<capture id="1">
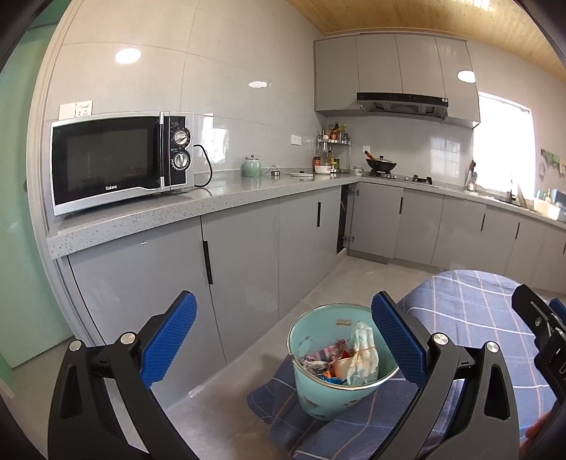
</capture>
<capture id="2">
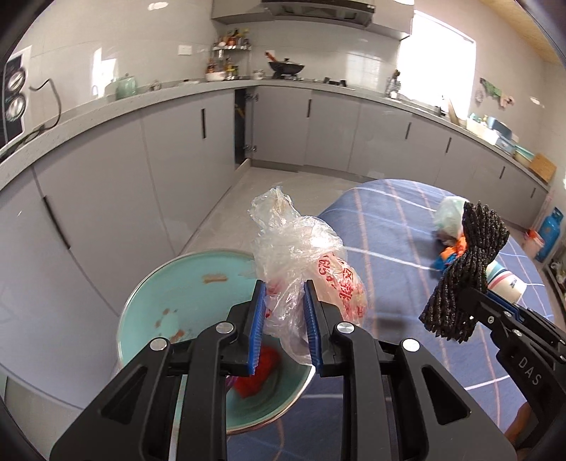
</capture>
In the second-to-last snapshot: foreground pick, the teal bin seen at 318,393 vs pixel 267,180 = the teal bin seen at 318,393
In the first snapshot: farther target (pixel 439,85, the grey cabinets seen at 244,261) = pixel 439,85
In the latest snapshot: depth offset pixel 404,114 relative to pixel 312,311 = 124.0 centimeters
